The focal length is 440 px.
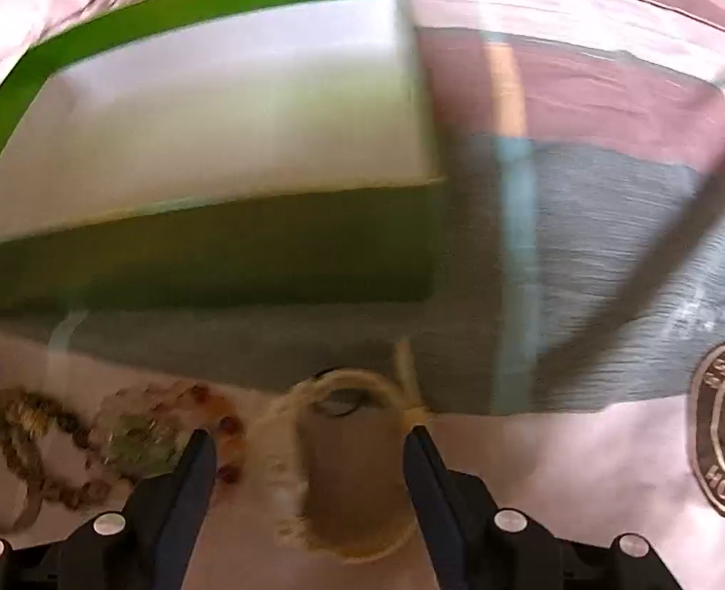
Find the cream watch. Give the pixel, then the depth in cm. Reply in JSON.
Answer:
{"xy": [340, 475], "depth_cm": 15.0}

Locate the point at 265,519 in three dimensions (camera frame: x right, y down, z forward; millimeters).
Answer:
(-34, 82, 143)

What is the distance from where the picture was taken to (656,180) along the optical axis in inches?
7.90

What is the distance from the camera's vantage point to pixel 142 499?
76 millimetres

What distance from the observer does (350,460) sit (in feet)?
0.50

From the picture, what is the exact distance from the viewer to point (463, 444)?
14.7cm

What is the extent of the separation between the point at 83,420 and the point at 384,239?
0.15 meters

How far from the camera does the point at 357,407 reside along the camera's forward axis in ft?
0.53

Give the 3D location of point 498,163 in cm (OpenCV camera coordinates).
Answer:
(7.0, -6.8, 21.0)

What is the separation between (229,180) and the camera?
0.22 meters

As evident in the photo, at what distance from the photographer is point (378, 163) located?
0.21 m

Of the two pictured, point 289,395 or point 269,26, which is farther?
point 269,26

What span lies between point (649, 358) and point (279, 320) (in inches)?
6.15

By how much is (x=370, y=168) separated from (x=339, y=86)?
74 mm

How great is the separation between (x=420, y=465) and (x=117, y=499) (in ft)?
0.43

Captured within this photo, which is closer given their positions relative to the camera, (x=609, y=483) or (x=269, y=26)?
(x=609, y=483)

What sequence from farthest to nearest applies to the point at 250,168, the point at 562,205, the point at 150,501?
the point at 250,168 → the point at 562,205 → the point at 150,501

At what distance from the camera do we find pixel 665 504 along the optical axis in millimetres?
128
